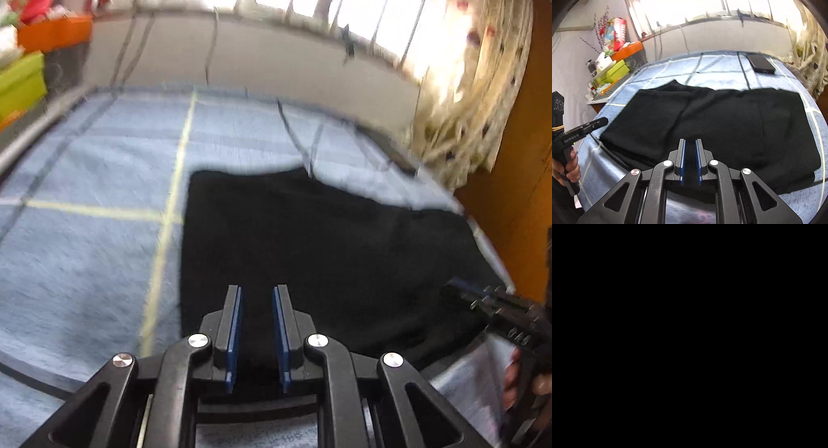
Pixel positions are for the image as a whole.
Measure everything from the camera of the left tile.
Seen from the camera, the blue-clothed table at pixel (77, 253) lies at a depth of 5.5 in.
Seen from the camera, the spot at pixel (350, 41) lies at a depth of 22.6 in.
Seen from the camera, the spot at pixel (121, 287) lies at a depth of 5.4 in.
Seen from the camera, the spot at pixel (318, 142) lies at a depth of 15.7 in.
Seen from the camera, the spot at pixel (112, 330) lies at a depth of 4.5 in.
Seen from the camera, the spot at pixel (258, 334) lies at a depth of 5.3 in.
